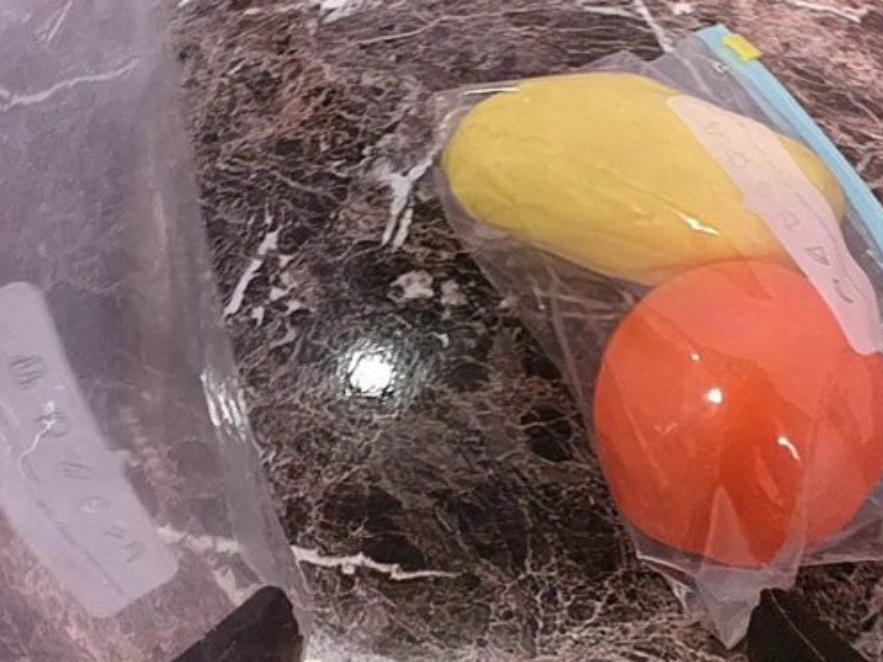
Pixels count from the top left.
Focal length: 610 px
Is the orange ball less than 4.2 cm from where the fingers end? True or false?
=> False.
